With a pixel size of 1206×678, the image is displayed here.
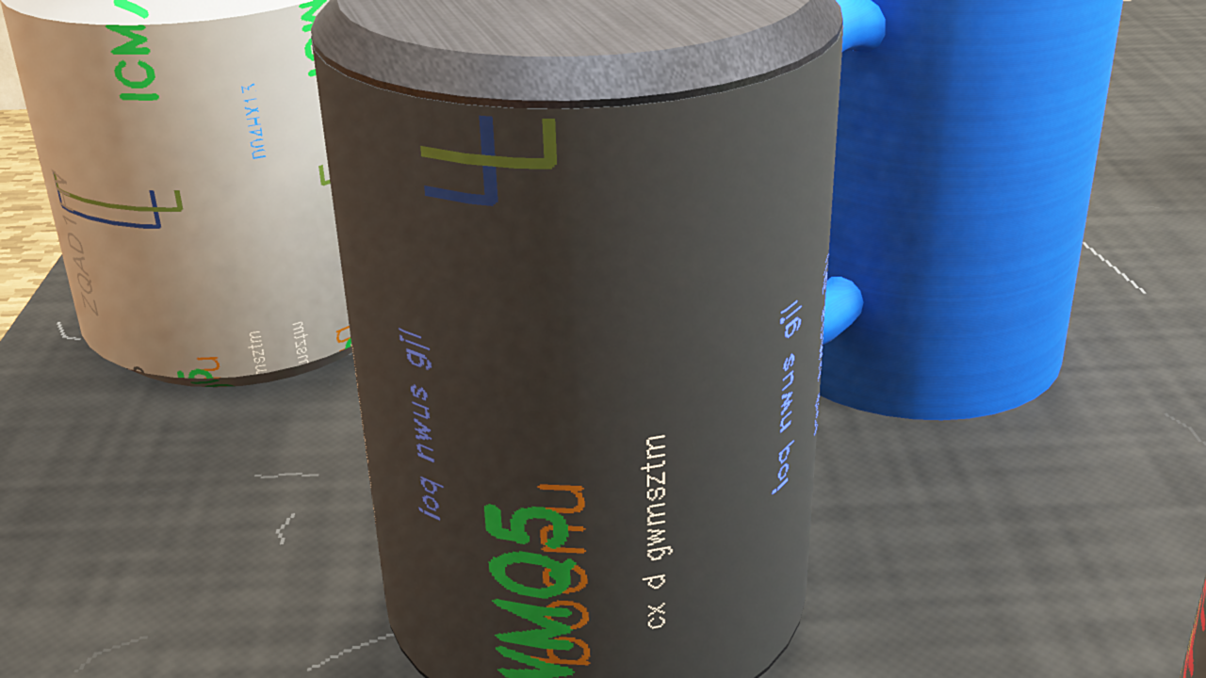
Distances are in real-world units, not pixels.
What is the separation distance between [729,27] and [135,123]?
150 millimetres

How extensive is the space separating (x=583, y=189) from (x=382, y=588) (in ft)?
0.362

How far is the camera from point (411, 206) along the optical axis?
172 millimetres

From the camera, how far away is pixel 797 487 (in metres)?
0.208

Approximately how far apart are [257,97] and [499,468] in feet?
0.402

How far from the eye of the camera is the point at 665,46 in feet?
0.532

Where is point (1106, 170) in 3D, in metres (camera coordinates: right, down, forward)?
(0.151, -0.050, 0.405)

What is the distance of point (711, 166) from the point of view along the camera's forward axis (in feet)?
0.546

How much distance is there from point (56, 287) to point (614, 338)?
231mm

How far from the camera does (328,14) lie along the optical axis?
0.599 ft

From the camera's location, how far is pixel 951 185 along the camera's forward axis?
10.36 inches

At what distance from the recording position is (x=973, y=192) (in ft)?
0.864

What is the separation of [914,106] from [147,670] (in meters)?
0.172

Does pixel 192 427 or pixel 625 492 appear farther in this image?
pixel 192 427

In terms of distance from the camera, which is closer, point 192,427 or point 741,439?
point 741,439

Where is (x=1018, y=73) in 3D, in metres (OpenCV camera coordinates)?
(0.078, -0.050, 0.252)

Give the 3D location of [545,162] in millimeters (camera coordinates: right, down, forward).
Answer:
(-7, -21, 162)

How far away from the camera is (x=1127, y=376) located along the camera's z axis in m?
0.303

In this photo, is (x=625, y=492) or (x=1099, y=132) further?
(x=1099, y=132)

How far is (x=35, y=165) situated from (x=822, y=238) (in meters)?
3.027

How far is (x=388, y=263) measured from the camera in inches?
7.09
